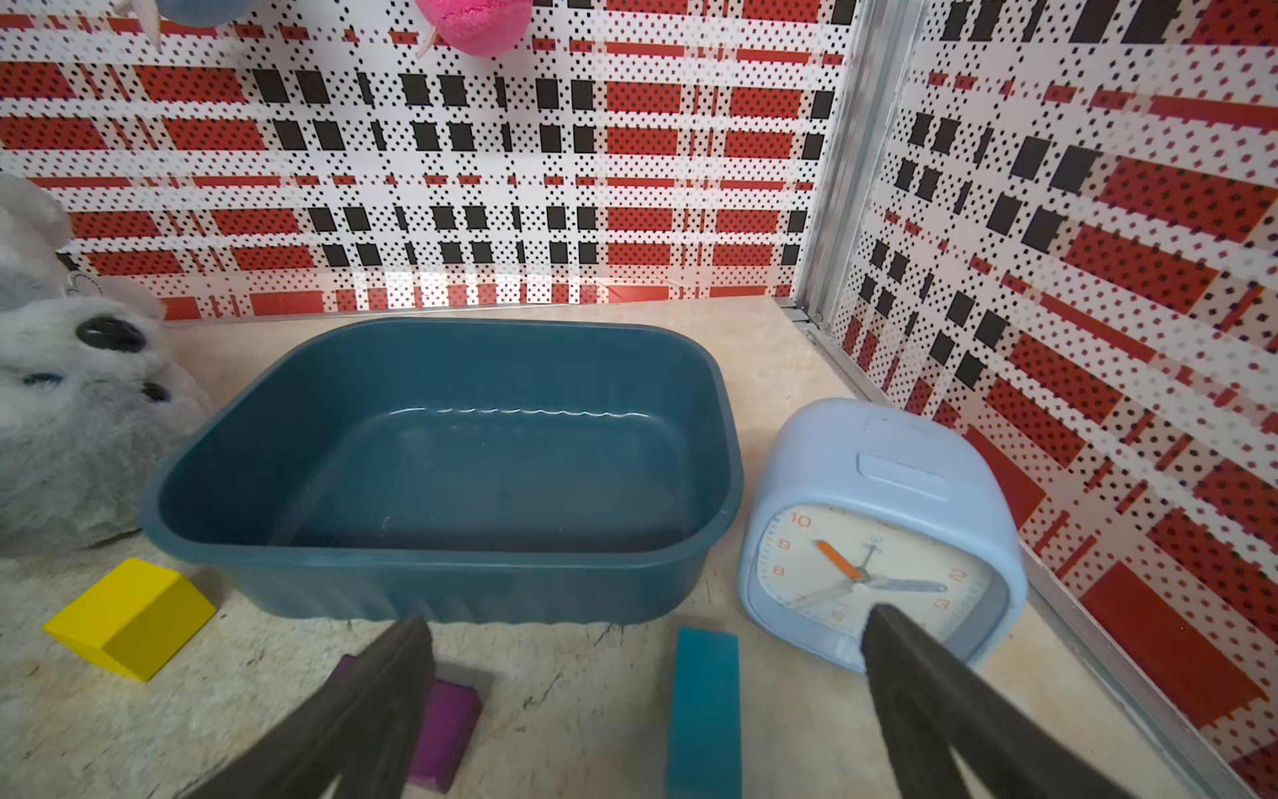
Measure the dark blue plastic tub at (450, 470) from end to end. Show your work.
Actual size ≈ 24.1 cm
Endpoints: (168, 462), (742, 478)
Size in the image = √((742 − 168)² + (478 − 462)²) = 574 px
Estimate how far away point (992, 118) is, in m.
0.321
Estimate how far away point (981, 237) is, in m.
0.338
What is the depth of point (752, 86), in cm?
42.0
